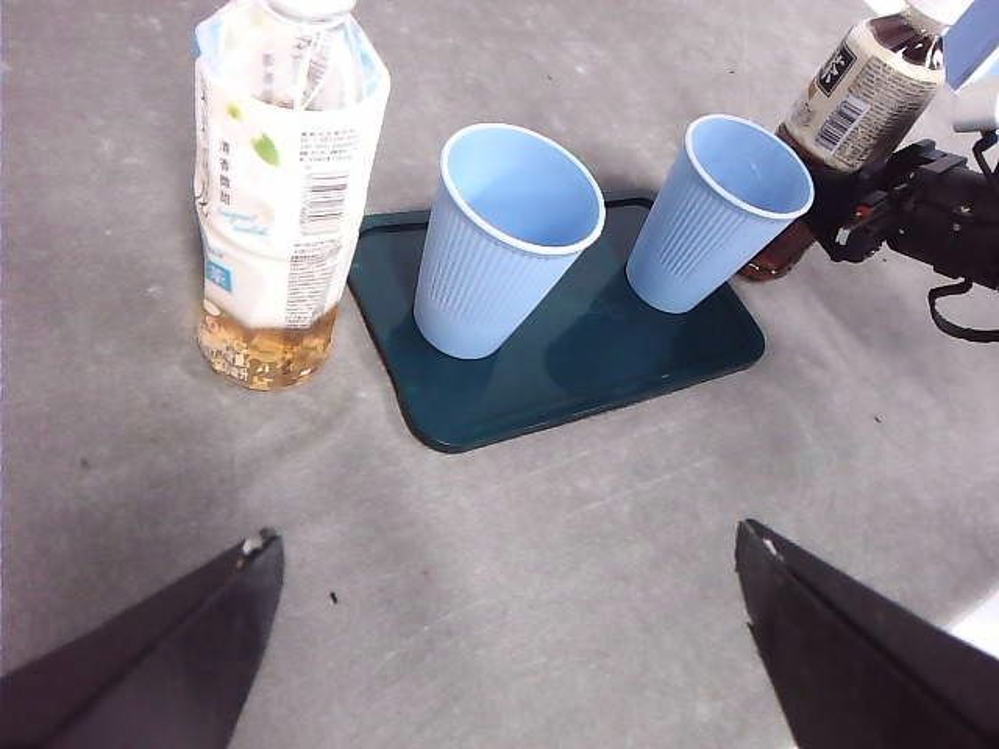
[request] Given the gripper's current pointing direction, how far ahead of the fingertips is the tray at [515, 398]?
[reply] 26.4 centimeters or so.
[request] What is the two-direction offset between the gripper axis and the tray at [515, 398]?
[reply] Go 0.1 centimeters to the right and 8.1 centimeters down.
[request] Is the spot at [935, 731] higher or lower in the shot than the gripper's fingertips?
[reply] In the shot, the spot at [935, 731] appears lower than the gripper's fingertips.
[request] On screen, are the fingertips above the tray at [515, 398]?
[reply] No.
